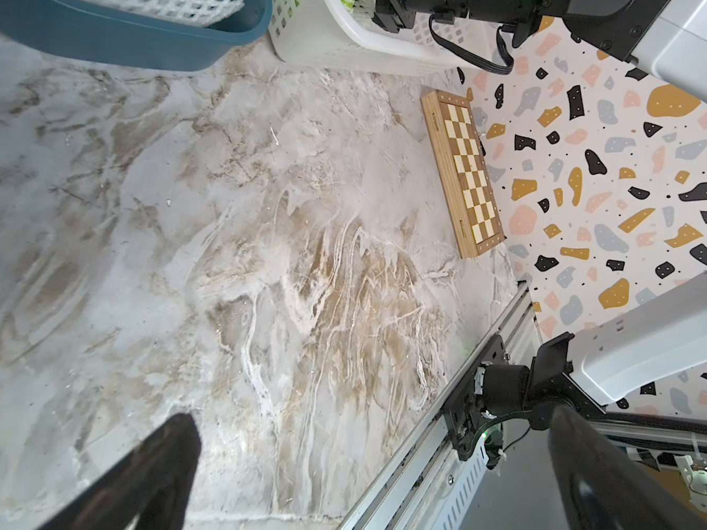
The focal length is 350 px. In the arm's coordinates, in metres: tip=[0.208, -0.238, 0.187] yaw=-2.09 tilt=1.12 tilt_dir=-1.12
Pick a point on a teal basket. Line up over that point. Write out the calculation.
Teal basket: at (48, 20)
Spot straight below the gripper: (143, 402)
Offset right in the picture ≈ -0.090 m
Offset up in the picture ≈ 0.159 m
Picture right, in the arm's axes = (cos(yaw), sin(yaw)) = (cos(-2.09), sin(-2.09)) = (-0.496, -0.868)
Picture up, in the arm's axes = (-sin(yaw), cos(yaw)) = (0.868, -0.496)
Move = offset right * picture right + offset up * picture up = -0.090 * (-0.496, -0.868) + 0.159 * (0.868, -0.496) = (0.183, -0.001) m
New position = tip + move = (0.208, -0.238) + (0.183, -0.001) = (0.391, -0.239) m
Distance to move = sqrt(0.183^2 + (-0.001)^2) = 0.183 m
Lined up already (within 0.02 m)? 0.183 >= 0.02, so no
